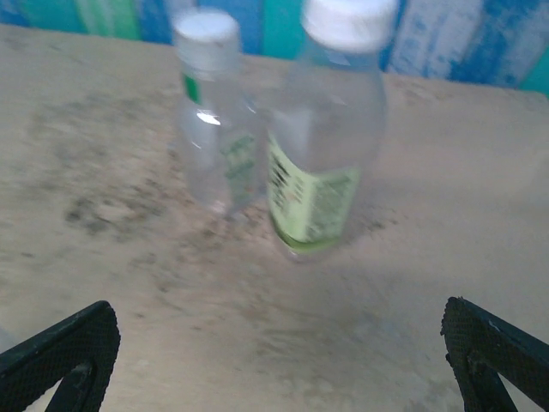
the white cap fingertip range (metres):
0.179
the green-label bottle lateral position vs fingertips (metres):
0.023 right
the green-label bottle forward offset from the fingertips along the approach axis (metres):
0.111
